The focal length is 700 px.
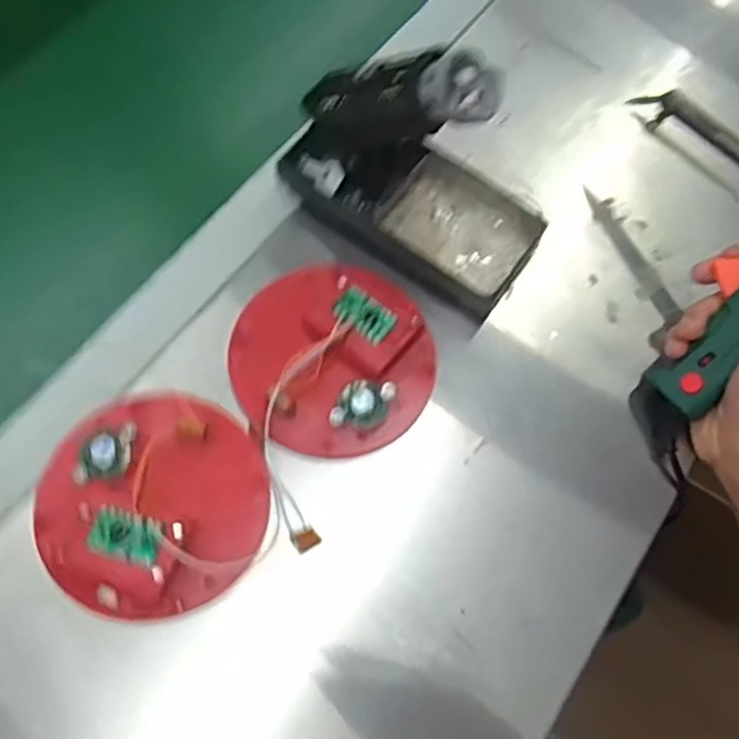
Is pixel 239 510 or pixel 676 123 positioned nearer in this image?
pixel 239 510

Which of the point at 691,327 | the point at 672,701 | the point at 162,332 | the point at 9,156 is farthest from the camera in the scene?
the point at 672,701

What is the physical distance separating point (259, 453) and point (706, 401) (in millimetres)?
258

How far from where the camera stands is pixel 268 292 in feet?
1.427

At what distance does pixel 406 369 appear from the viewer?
423 millimetres

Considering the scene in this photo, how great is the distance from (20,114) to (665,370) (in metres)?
0.515

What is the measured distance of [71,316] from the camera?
569 mm

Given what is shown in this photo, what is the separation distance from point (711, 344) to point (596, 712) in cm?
78.2

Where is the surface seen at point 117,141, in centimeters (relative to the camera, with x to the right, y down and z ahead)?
(-21.0, -19.0, 59.1)

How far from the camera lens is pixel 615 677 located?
0.991 meters

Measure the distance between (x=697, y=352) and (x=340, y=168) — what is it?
251 mm

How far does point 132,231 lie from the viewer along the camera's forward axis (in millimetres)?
599

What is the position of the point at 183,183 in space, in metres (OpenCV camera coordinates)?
(-0.161, -0.160, 0.610)

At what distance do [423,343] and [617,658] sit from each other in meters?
0.777

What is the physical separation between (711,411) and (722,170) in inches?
5.92

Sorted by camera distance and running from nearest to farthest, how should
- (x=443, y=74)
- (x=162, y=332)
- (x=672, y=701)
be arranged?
(x=443, y=74) → (x=162, y=332) → (x=672, y=701)

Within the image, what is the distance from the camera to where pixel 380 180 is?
0.488m

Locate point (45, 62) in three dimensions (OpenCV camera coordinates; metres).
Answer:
(-0.258, -0.245, 0.568)

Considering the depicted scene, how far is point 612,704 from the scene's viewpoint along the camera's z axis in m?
0.989

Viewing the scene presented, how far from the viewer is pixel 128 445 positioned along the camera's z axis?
38.9 cm

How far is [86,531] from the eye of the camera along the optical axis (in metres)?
0.358

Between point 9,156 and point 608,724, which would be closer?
point 9,156
